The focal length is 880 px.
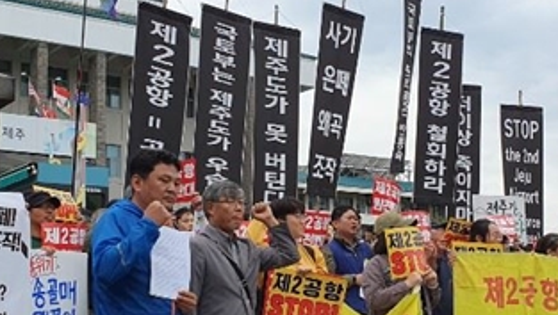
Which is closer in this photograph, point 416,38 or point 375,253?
point 375,253

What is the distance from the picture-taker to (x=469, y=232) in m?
8.87

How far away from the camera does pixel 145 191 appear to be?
4.09 m

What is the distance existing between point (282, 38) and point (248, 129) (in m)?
2.67

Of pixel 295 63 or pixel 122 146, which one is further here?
pixel 122 146

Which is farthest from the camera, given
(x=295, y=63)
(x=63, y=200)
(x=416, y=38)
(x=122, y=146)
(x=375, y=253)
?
(x=122, y=146)

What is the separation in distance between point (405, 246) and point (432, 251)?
5.31ft

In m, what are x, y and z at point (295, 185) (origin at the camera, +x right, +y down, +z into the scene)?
(0.22, 0.39, 11.86)

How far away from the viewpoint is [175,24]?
10.9m

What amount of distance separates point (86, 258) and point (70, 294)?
277 mm

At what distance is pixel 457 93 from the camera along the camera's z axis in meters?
13.9

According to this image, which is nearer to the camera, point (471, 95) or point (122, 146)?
point (471, 95)

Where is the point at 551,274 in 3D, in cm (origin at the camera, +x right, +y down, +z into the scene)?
(223, 96, 707)

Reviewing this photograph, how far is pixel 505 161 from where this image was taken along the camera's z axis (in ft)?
47.8

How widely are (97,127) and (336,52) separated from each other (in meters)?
27.8

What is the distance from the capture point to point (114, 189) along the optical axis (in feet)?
130

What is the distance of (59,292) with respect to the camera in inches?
233

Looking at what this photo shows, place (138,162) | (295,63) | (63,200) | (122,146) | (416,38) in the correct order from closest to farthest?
(138,162)
(63,200)
(295,63)
(416,38)
(122,146)

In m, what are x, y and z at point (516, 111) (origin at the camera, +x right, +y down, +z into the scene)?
(4.03, -0.79, 14.84)

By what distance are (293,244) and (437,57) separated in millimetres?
8586

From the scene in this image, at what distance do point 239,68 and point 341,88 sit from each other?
5.99 ft

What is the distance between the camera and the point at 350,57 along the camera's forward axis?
1299 cm

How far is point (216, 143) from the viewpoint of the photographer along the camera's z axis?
11.0 metres
